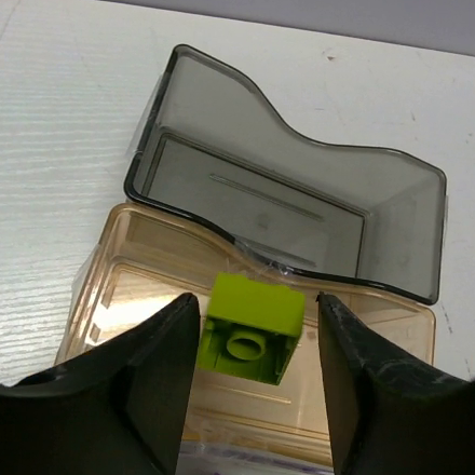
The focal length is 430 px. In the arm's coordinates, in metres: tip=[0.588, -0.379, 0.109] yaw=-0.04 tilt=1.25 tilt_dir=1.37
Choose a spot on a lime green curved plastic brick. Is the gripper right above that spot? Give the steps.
Lime green curved plastic brick: at (253, 326)
Spot straight below the gripper: (257, 303)
Offset right in the picture ≈ -0.007 m
Offset up in the picture ≈ -0.010 m
Picture right, in the arm's axes = (cos(yaw), sin(yaw)) = (cos(-0.04), sin(-0.04)) = (0.999, -0.040)
Picture up, in the arm's axes = (-sin(yaw), cos(yaw)) = (0.040, 0.999)
Move = offset right * picture right + offset up * picture up = -0.007 * (0.999, -0.040) + (-0.010) * (0.040, 0.999) = (-0.007, -0.010) m
Goal = tip + move = (0.588, -0.379) + (-0.007, -0.010) = (0.581, -0.389) m
Distance to move = sqrt((-0.007)^2 + (-0.010)^2) = 0.012 m
Lined up (within 0.02 m)? 0.012 < 0.02, so yes
